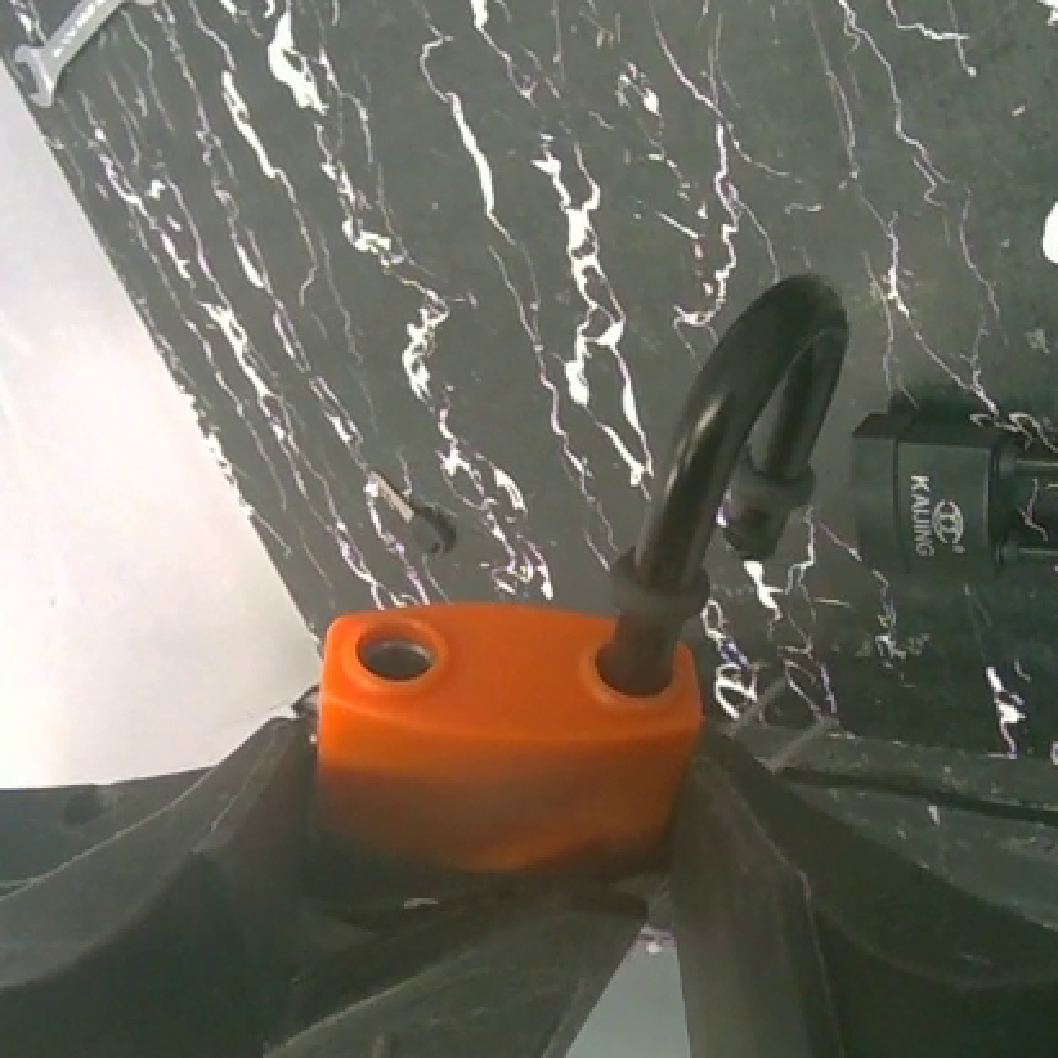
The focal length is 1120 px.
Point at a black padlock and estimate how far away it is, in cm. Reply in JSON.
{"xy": [943, 526], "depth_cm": 37.9}
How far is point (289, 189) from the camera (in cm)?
55.2
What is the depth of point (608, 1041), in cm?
86.6
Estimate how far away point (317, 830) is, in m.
0.135
